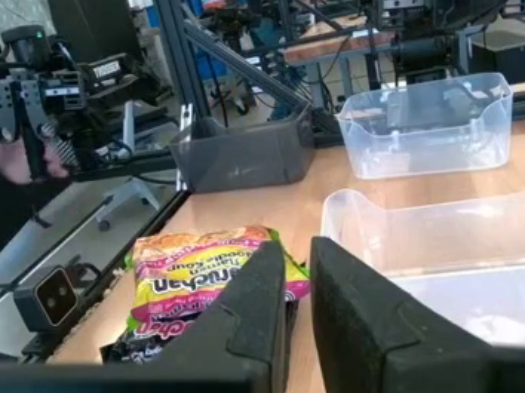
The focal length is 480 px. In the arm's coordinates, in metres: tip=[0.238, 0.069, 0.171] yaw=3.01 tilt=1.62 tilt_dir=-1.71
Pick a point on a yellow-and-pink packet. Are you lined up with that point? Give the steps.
Yellow-and-pink packet: pixel (199, 269)
Where the gripper would land if lowered vertically: below the picture
Offset right in the picture ~ -0.068 m
Offset up in the picture ~ 0.225 m
Picture right, in the arm's axes = (cos(yaw), sin(yaw)) = (cos(3.01), sin(3.01)) = (-0.991, 0.131)
Picture up, in the arm's axes = (-sin(yaw), cos(yaw)) = (-0.131, -0.991)
Move = offset right * picture right + offset up * picture up = -0.068 * (-0.991, 0.131) + 0.225 * (-0.131, -0.991) = (0.038, -0.232) m
New position = tip + move = (0.238, 0.069) + (0.038, -0.232) = (0.276, -0.163) m
Distance to move = sqrt(0.038**2 + (-0.232)**2) = 0.235 m
Lined up (within 0.02 m)? 0.235 >= 0.02, so no
